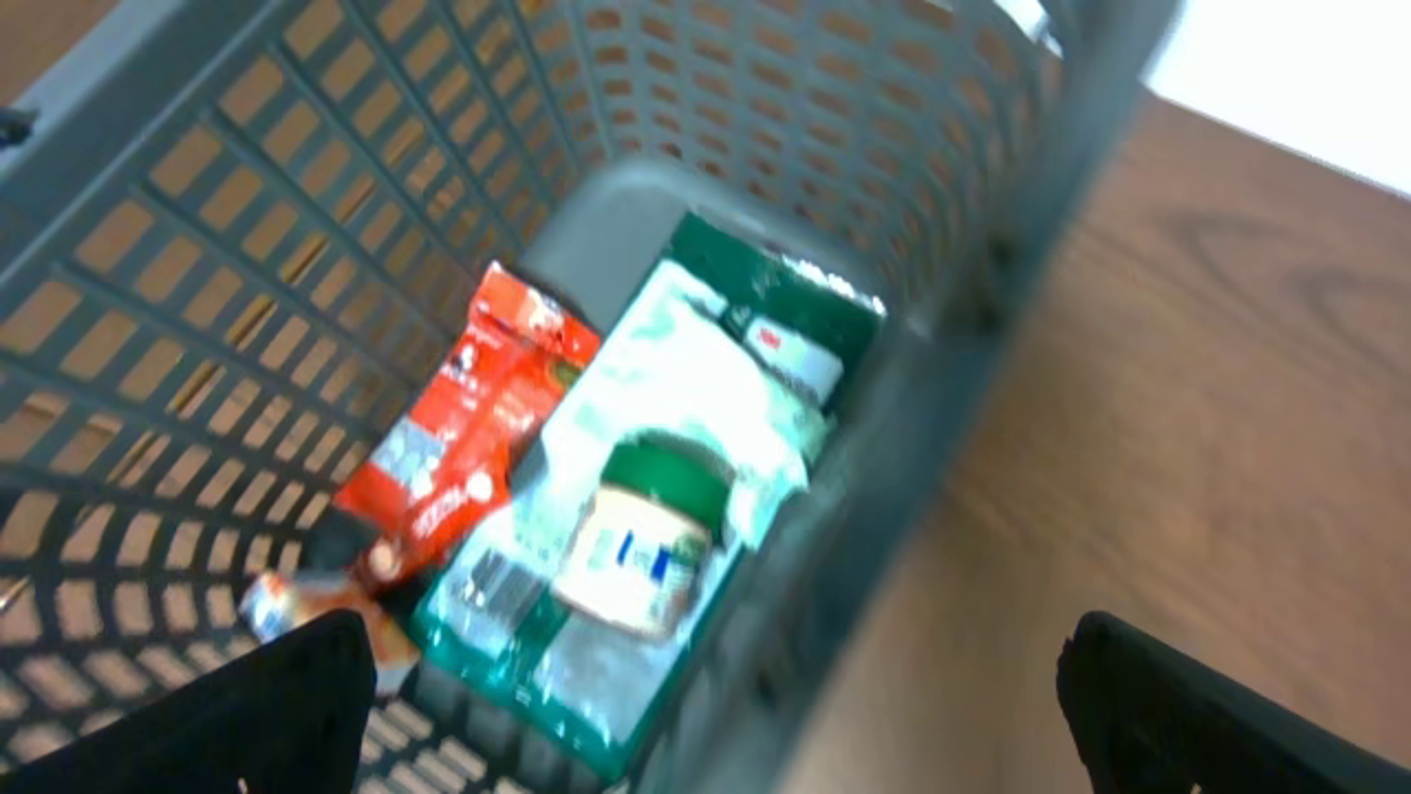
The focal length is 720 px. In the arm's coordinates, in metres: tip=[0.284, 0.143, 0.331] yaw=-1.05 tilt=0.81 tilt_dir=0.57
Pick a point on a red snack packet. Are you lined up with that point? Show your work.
Red snack packet: at (428, 484)
Where the gripper would land, going straight down: (732, 659)
Gap right in the image ≈ -0.166 m
Gap up in the image ≈ 0.088 m
Image right, in the arm's axes = (cos(yaw), sin(yaw)) = (cos(-1.05), sin(-1.05)) = (0.498, -0.867)
Image up, in the arm's axes = (-sin(yaw), cos(yaw)) = (0.867, 0.498)
Move = gap right × image right + gap up × image up = -0.166 × (0.498, -0.867) + 0.088 × (0.867, 0.498) = (-0.006, 0.188) m
Goal = tip + move = (0.284, 0.143) + (-0.006, 0.188) = (0.278, 0.331) m
Distance to move = √((-0.006)² + 0.188²) = 0.188 m
Lined up (within 0.02 m)? 0.188 ≥ 0.02, so no
